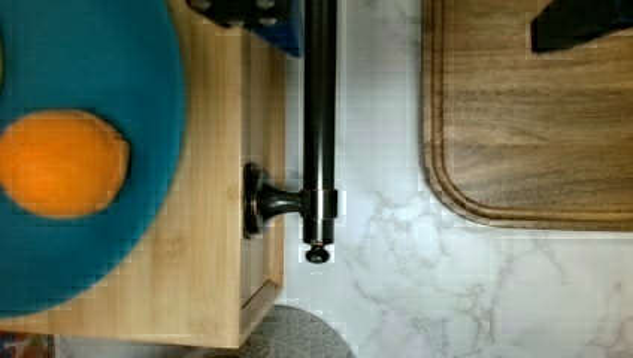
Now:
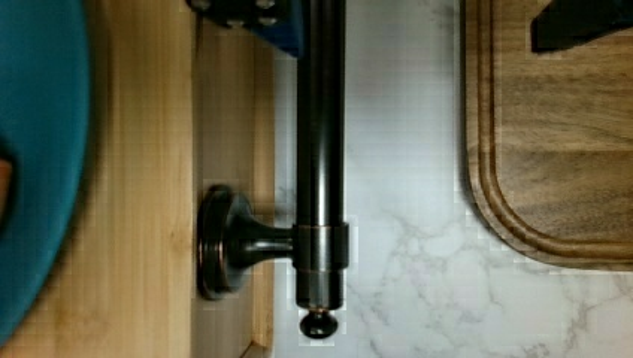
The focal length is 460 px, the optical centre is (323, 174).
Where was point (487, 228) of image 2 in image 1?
[437, 199]
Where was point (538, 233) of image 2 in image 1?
[473, 202]
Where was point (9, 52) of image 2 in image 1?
[126, 76]
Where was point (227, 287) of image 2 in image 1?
[258, 229]
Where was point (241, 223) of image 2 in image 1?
[266, 188]
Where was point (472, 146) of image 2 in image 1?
[427, 140]
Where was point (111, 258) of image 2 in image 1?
[189, 205]
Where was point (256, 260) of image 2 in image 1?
[277, 213]
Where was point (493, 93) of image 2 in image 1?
[442, 102]
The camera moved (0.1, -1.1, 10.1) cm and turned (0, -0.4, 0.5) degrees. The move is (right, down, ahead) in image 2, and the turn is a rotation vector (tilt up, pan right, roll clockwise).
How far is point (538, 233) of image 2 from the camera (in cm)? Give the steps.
Same point in image 1: (473, 202)
Lens distortion: small
Without the rotation = (473, 202) rotated by (0, 0.4, -0.5) degrees = (477, 201)
Disparity in x = 477 - 538 = -61 px
Pixels from centre = 477 - 323 = 154 px
Depth = (focal length · move right - pixels from centre · move ahead) / disparity = (460 · 0.1 - 154 · 10.1) / (-61) = (46 - 1555.4) / (-61) = -1509.4 / (-61) = 24.7 cm
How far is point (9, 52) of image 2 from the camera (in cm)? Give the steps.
Same point in image 1: (126, 76)
Lens distortion: small
Without the rotation = (126, 76) rotated by (0, 0.4, -0.5) degrees = (129, 78)
Disparity in x = 129 - 9 = 120 px
Pixels from centre = 129 - 323 = -194 px
Depth = (focal length · move right - pixels from centre · move ahead) / disparity = (460 · 0.1 - (-194) · 10.1) / 120 = (46 - (-1959.4)) / 120 = 2005.4 / 120 = 16.7 cm
